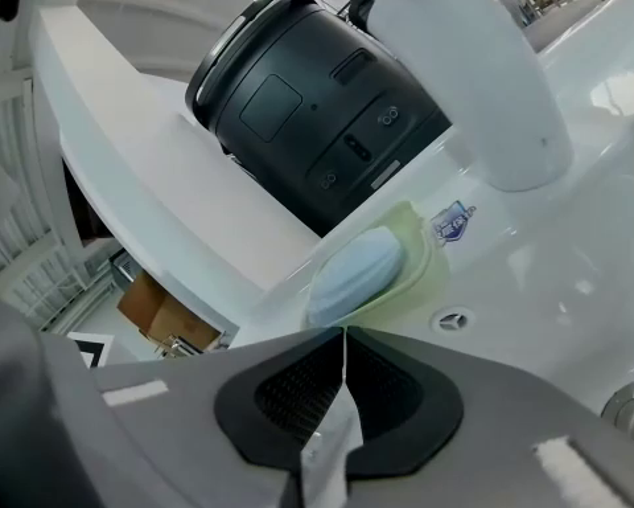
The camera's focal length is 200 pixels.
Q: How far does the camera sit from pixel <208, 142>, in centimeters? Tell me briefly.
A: Relative to the camera, pixel <208, 142> sits at a depth of 47 cm.
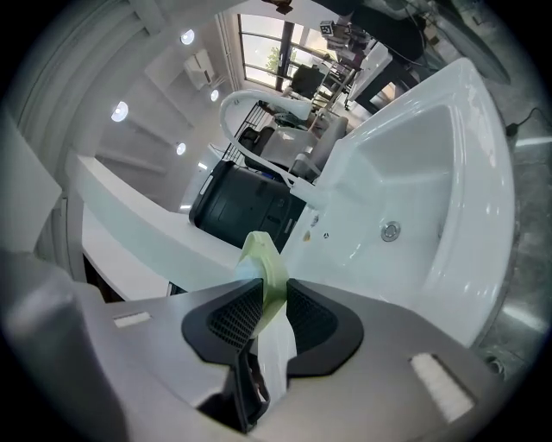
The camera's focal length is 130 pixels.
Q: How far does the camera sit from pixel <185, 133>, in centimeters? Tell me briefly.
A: Relative to the camera, pixel <185, 133> sits at a depth of 442 cm.
